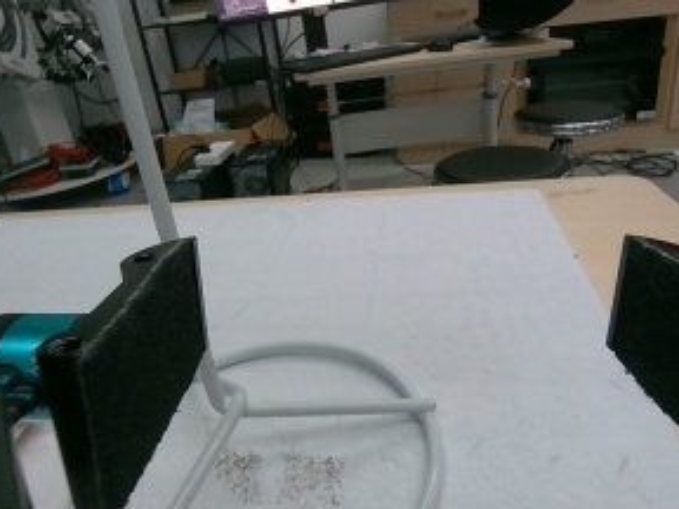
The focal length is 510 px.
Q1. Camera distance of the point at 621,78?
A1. 2420 millimeters from the camera.

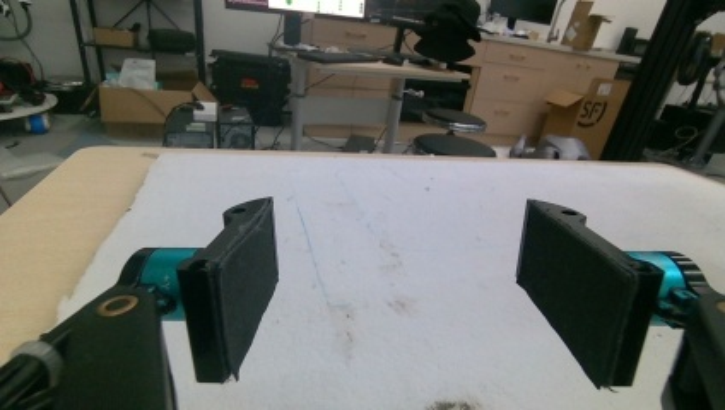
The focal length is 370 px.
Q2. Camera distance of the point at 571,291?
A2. 83 millimeters from the camera.

